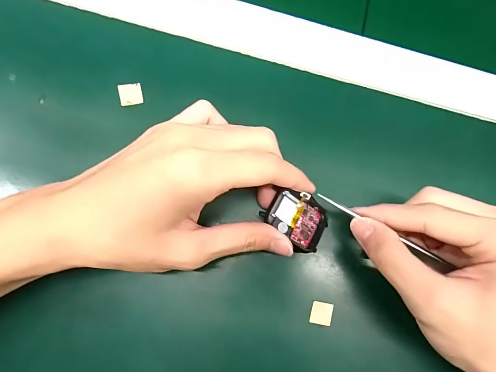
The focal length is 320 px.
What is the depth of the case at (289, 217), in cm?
22.3
